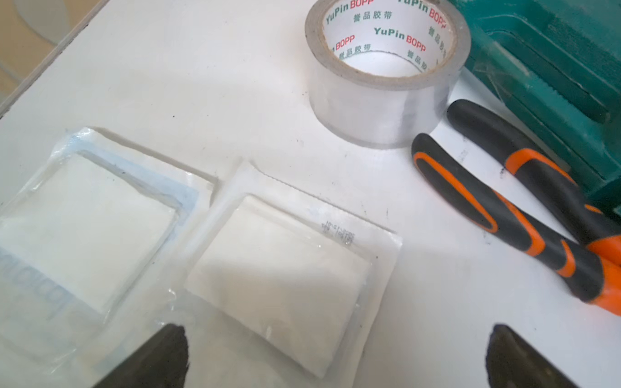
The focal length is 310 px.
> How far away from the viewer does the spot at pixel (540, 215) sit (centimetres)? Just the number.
15.7
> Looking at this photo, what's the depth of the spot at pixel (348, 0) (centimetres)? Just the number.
18.2
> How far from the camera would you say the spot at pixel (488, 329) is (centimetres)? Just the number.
13.7
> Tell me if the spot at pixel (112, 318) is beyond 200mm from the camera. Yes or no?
No.
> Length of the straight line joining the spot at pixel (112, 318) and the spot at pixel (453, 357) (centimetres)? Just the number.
15.1
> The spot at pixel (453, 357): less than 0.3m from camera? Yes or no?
Yes.
